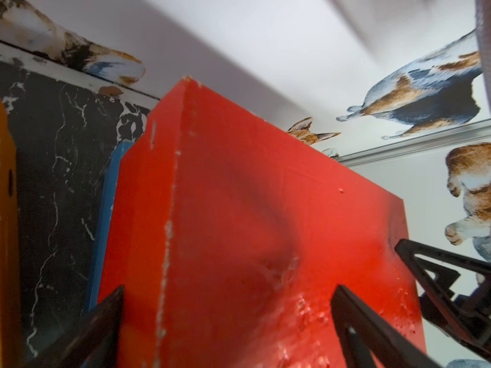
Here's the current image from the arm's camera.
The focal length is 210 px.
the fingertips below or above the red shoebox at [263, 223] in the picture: below
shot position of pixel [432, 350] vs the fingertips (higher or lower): lower
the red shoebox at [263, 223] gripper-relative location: right by 15 mm; up by 25 mm; forward by 18 mm
